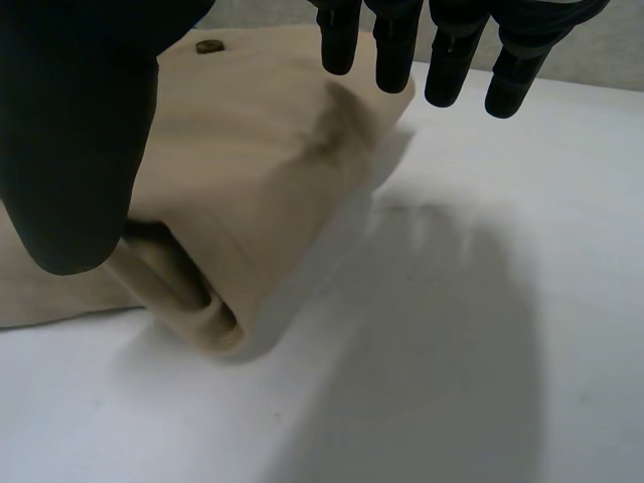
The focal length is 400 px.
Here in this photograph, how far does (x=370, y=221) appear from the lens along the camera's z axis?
0.20 metres

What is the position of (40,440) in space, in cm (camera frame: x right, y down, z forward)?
(-7.3, 5.3, 10.4)

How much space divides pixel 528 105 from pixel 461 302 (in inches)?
14.24

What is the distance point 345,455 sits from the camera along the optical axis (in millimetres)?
102

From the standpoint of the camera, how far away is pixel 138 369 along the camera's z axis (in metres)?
0.12

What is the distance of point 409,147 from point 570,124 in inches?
7.49

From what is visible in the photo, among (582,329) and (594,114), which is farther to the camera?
(594,114)

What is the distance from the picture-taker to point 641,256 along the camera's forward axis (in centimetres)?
18.5

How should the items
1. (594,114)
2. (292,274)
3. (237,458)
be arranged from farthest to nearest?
1. (594,114)
2. (292,274)
3. (237,458)

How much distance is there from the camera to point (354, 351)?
0.429 feet

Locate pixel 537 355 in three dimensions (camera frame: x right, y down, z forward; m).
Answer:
(0.073, 0.039, 0.132)

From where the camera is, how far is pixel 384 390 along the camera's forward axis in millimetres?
119

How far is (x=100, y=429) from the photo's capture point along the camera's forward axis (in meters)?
0.11

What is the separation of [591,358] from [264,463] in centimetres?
11.1

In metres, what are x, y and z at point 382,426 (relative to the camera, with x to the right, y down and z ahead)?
(0.018, 0.052, 0.109)

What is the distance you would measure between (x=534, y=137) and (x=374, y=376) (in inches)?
11.39

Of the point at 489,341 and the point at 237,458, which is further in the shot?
the point at 489,341

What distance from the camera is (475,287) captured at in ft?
0.53

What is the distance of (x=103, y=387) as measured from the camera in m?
0.12

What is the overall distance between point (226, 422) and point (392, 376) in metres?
0.05

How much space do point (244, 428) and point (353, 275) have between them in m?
0.08

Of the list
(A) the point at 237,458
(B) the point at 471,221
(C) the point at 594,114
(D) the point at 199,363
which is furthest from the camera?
(C) the point at 594,114
